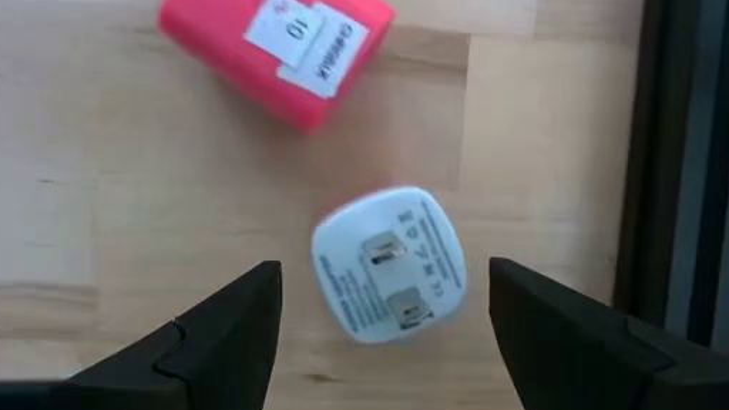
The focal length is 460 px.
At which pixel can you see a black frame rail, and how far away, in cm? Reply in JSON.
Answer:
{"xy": [689, 138], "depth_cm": 11.6}

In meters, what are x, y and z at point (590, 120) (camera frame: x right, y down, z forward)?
(0.064, -0.024, 0.132)

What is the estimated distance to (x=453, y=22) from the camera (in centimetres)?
12.7

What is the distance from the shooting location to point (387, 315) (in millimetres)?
98

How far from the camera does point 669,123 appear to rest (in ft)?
0.396

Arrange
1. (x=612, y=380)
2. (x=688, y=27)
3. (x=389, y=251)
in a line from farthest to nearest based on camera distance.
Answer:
(x=688, y=27)
(x=389, y=251)
(x=612, y=380)

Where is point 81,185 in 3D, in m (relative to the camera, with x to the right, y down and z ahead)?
(-0.077, -0.005, 0.124)

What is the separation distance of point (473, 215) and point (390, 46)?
52 mm

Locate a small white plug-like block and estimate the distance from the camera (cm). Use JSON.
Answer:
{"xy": [387, 262], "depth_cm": 9.7}

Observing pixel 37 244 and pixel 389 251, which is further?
pixel 37 244

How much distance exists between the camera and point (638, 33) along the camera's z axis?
0.132m

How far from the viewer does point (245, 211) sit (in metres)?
0.127

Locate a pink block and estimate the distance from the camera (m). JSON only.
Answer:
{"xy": [278, 32], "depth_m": 0.092}

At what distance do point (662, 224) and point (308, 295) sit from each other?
96 millimetres

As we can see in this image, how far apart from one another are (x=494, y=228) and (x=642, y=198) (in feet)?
0.133

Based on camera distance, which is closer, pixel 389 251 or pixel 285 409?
pixel 389 251

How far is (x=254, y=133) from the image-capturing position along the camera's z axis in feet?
0.414

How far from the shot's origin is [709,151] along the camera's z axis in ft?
0.385

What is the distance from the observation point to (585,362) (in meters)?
0.071
